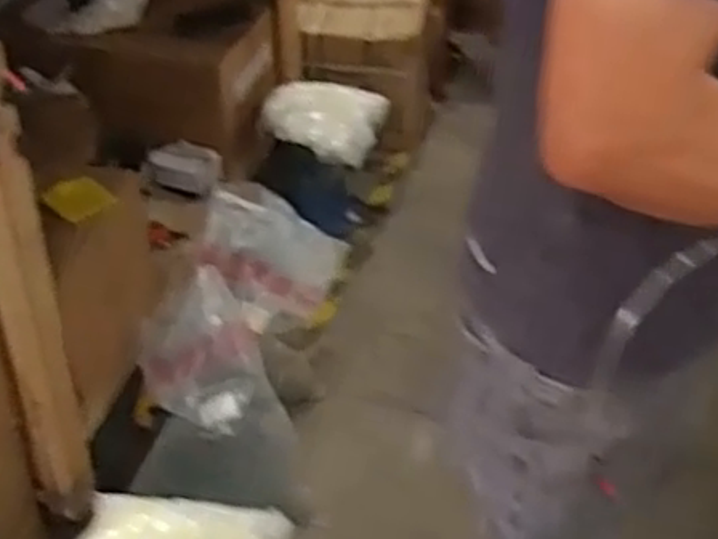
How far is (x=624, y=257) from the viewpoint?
2.603 feet

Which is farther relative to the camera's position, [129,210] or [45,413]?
[129,210]

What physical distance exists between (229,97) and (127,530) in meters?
1.22

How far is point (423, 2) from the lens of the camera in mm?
2795

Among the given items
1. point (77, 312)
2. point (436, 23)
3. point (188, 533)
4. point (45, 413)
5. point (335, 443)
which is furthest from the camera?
point (436, 23)

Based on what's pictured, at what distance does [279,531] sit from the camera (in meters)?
1.43

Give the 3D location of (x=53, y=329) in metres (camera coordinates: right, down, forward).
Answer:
(-0.444, 0.087, 1.507)

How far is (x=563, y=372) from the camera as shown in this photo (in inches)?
34.32

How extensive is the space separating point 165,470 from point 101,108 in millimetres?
916

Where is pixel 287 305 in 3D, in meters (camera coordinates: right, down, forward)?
(-0.140, 0.071, 2.035)

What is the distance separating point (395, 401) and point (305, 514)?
39.5 centimetres

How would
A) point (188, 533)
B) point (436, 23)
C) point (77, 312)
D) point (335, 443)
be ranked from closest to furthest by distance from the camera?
point (188, 533) < point (77, 312) < point (335, 443) < point (436, 23)

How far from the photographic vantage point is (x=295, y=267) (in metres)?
2.01

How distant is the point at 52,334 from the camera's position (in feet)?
4.98

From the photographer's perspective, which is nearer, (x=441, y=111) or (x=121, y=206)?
(x=121, y=206)

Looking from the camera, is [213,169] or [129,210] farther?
[213,169]

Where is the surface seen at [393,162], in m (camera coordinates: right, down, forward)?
(0.095, -0.294, 2.878)

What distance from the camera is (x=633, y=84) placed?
0.65 metres

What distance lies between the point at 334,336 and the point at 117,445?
2.260 ft

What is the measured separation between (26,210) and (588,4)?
0.97 m

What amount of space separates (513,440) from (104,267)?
1.11 m

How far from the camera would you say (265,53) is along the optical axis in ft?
8.37

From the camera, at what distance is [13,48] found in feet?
7.11
